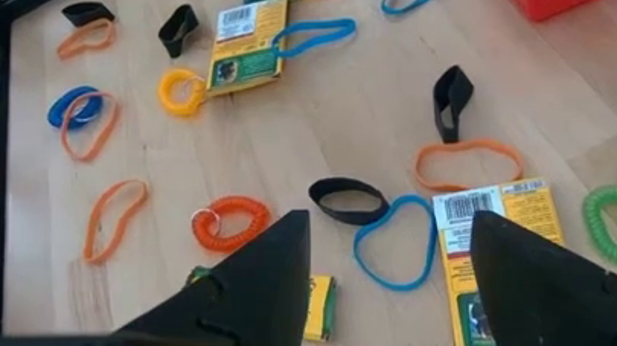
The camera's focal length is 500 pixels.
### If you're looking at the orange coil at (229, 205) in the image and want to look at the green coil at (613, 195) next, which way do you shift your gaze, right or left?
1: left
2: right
2

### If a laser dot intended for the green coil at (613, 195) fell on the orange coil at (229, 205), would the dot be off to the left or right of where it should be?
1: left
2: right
1

